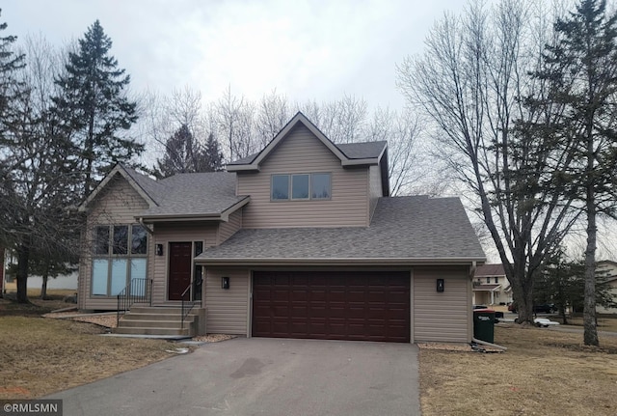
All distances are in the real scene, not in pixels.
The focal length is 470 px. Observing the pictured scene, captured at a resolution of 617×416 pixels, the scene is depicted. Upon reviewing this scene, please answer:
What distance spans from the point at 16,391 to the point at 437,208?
1428cm

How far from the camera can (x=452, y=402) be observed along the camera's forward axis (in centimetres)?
675

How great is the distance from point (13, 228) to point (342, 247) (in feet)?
28.4

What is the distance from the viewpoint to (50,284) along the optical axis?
42.2 m

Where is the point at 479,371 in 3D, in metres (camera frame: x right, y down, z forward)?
(3.34, 3.18, 9.22)

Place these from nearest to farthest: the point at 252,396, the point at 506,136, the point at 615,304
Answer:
1. the point at 252,396
2. the point at 506,136
3. the point at 615,304

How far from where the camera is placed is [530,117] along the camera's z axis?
21.4 metres

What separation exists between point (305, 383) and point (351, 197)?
9.09 meters

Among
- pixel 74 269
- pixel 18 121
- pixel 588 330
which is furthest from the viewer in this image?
pixel 74 269

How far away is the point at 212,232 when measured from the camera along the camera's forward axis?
15.8 metres

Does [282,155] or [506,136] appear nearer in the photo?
[282,155]

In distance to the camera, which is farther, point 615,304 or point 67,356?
point 615,304

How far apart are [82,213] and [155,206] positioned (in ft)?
9.89

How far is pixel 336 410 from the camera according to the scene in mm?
6441

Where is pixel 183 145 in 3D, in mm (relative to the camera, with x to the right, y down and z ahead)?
(-9260, -4648, 35000)

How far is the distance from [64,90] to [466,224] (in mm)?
22336

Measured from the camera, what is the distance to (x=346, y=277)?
14.3 m

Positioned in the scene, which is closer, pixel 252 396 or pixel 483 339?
pixel 252 396

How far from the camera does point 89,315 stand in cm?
1669

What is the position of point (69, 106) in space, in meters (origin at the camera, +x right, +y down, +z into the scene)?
(-11.03, -4.68, 21.81)

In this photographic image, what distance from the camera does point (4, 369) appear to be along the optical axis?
814 centimetres

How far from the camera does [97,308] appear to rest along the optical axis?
57.6 ft

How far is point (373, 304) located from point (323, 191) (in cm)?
454
